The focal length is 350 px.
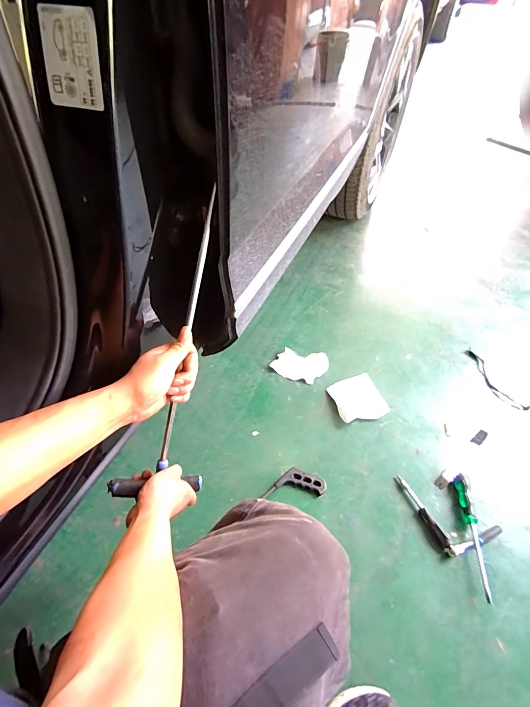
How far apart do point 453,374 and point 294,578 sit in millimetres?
897

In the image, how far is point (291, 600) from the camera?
0.377 meters

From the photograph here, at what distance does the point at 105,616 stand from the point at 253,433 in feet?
2.095

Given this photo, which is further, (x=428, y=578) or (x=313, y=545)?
(x=428, y=578)

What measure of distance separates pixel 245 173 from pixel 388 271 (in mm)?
1122

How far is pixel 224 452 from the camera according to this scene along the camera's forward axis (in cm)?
89.2

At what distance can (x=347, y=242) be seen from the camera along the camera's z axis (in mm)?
1513

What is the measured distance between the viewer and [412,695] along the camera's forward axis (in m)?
0.612

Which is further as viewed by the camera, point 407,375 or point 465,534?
point 407,375

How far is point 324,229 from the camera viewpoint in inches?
62.57

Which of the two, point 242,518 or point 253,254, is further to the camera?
point 253,254

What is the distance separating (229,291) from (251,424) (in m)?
0.508

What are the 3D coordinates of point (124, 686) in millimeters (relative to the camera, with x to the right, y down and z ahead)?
(-99, 233, 243)

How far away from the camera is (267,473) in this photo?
85.8 cm

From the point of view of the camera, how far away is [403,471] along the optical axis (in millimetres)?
879

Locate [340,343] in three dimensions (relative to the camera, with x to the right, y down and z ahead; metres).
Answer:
(0.248, -0.032, 1.140)

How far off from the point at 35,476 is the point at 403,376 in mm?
953

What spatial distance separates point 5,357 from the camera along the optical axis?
1.505 feet

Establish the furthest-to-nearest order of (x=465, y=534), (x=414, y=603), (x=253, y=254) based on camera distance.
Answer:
(x=465, y=534) > (x=414, y=603) > (x=253, y=254)

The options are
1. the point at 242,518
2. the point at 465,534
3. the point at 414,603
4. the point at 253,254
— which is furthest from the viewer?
the point at 465,534

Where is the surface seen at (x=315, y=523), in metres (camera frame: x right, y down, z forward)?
(0.066, 0.224, 0.457)

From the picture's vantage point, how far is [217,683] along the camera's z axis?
32.2 cm

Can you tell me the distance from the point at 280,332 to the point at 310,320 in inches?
4.97
